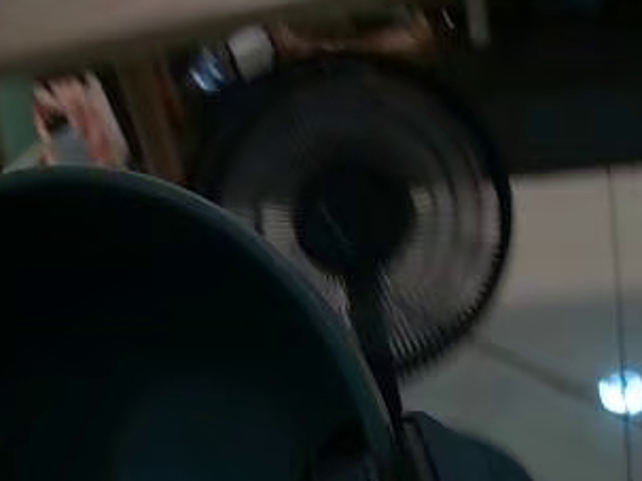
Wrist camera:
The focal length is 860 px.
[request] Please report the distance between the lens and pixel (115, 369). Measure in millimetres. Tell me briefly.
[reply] Estimated at 148 mm.
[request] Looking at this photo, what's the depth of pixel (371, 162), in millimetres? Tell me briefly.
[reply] Roughly 827 mm from the viewpoint.
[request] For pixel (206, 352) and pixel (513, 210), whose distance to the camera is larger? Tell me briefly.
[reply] Pixel (513, 210).
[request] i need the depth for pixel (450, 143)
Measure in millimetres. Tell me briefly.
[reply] Pixel (450, 143) sits about 813 mm away.
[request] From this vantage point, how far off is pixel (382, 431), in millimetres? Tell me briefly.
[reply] Close to 95 mm.
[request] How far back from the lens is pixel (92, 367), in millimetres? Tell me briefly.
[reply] I'd estimate 147 mm.
